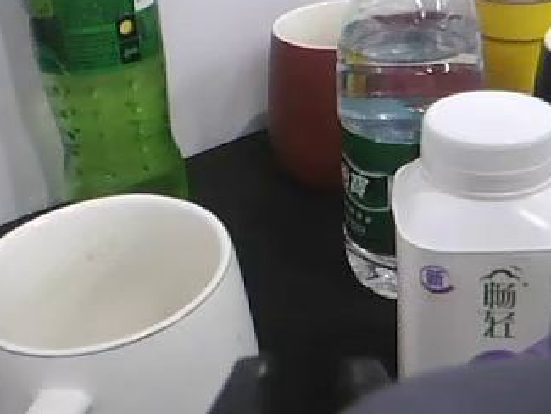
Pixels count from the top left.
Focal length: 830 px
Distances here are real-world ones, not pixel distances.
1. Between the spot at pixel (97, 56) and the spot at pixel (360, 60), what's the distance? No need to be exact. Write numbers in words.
Five inches.
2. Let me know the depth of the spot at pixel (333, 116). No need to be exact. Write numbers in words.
Sixteen inches.
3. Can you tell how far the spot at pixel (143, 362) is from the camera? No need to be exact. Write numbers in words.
Nine inches.
